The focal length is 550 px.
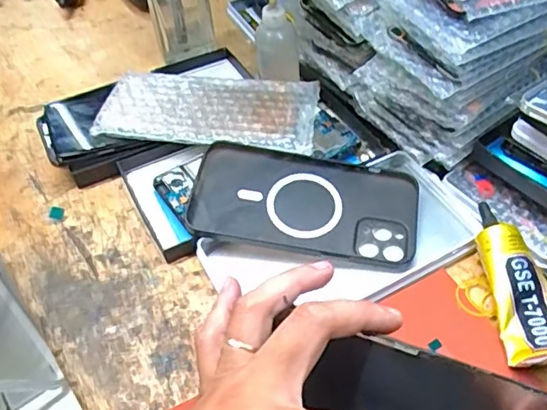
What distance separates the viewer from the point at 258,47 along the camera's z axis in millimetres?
467

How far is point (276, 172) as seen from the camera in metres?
0.410

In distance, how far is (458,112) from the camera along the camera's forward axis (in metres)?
0.362

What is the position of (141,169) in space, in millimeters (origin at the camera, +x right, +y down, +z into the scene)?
(-106, -29, 447)

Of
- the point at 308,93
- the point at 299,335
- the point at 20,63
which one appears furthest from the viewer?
the point at 20,63

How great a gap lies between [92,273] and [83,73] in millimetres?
234

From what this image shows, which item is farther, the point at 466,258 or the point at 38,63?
the point at 38,63

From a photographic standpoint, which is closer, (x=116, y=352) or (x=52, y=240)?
(x=116, y=352)

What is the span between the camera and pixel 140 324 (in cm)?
36.1

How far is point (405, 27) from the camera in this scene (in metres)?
0.356

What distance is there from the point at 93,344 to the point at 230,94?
0.226 metres

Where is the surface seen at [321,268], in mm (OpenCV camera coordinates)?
(25, 33, 283)

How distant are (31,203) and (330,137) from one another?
0.236 m

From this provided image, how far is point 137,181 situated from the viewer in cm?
44.7

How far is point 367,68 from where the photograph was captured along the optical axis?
1.282ft

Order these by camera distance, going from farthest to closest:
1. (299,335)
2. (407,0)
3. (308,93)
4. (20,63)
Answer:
(20,63) → (308,93) → (407,0) → (299,335)

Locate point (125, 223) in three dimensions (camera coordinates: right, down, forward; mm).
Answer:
(-110, 14, 418)

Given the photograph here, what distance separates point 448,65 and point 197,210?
0.197 metres

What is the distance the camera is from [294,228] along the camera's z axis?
0.389 metres

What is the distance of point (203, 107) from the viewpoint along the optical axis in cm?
44.9

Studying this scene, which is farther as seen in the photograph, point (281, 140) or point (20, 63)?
point (20, 63)

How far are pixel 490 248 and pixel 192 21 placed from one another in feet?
1.094

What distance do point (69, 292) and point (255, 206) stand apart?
13.8 cm
